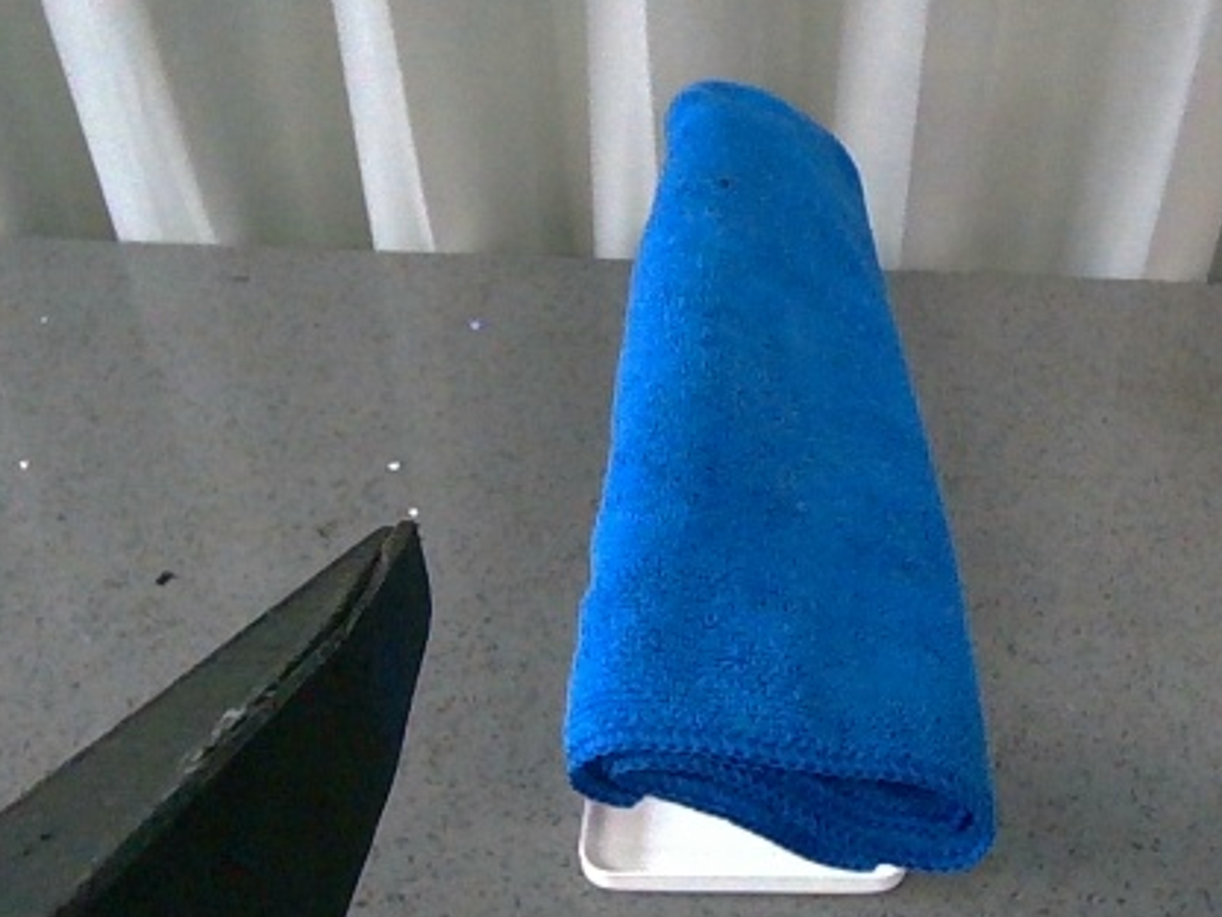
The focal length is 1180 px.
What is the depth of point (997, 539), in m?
0.526
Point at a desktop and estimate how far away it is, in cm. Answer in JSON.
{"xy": [198, 401], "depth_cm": 58.5}
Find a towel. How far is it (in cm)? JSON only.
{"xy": [771, 489], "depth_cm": 33.1}
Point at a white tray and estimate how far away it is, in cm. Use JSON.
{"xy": [727, 865], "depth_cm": 37.6}
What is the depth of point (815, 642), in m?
0.297
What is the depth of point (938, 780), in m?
0.281
